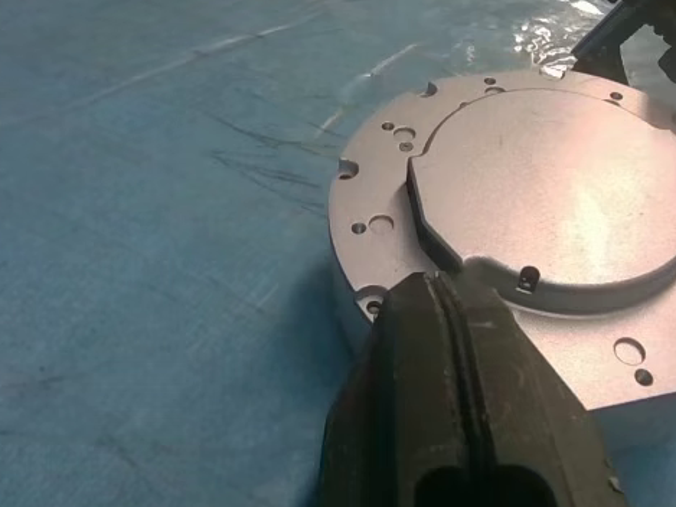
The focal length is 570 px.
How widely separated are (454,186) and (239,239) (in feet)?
0.225

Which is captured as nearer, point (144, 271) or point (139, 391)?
point (139, 391)

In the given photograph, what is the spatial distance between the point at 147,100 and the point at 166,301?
0.104 m

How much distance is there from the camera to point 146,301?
0.138 m

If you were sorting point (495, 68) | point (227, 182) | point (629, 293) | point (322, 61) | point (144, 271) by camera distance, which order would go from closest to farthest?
point (629, 293) < point (144, 271) < point (227, 182) < point (322, 61) < point (495, 68)

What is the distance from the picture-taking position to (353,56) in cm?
27.2

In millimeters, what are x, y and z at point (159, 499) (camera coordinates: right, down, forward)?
(-32, 44, 104)

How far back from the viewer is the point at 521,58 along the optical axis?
0.311m

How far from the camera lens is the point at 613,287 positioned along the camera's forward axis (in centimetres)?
9.9

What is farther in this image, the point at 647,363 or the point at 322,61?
the point at 322,61

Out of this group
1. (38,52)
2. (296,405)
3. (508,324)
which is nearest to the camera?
(508,324)

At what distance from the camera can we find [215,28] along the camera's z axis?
0.900 feet

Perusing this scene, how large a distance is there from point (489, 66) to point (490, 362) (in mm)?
257

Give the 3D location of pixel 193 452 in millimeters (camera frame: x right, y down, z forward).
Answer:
(-27, 38, 111)

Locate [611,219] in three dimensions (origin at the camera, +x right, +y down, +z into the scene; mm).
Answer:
(54, -7, 108)

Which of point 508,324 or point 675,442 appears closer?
point 508,324

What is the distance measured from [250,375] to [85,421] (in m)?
0.033

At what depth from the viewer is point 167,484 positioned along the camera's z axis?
0.347 feet

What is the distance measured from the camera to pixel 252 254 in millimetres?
155

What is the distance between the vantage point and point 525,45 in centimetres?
32.7

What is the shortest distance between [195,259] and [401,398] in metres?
0.099

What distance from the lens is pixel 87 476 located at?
0.105 meters

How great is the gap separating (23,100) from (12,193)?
56 mm
